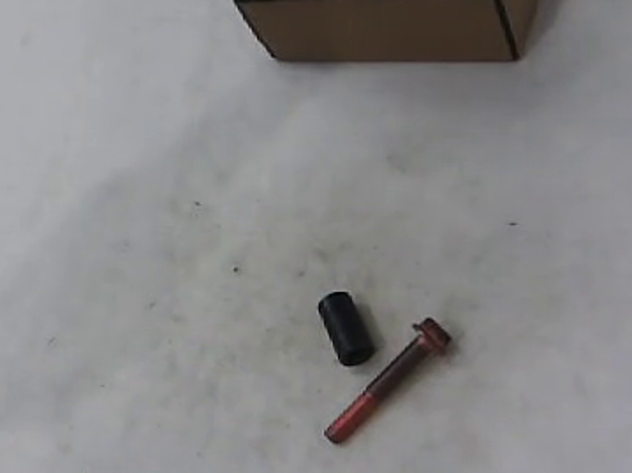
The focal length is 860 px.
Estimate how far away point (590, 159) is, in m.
0.41
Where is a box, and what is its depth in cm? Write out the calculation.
Position in the image: (382, 27)
Edge pixels: (243, 20), (534, 20)
Span in pixels = 534 - 243 = 291 px
Physical span ≈ 15.7 cm
Depth = focal length × physical span / span in pixels = 860 × 15.7 / 291 = 46.4 cm
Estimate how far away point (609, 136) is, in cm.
41.0
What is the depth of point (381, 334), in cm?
42.1
